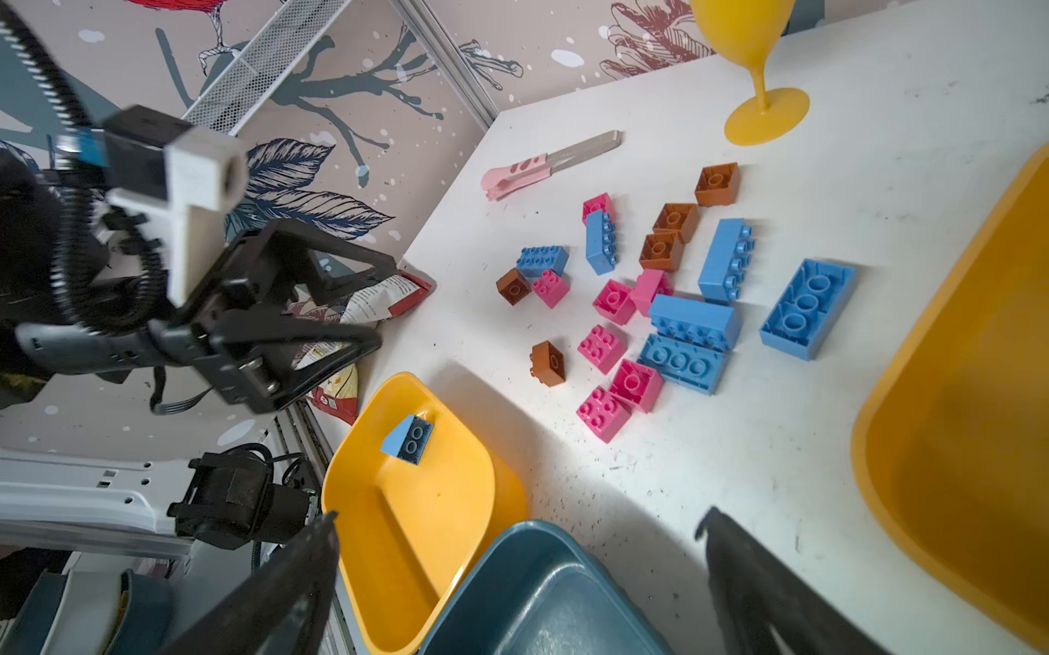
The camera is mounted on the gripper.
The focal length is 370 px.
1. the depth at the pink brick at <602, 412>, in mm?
About 313 mm.
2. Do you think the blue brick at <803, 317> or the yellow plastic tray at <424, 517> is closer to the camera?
The blue brick.
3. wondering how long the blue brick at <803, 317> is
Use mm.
About 70 mm.
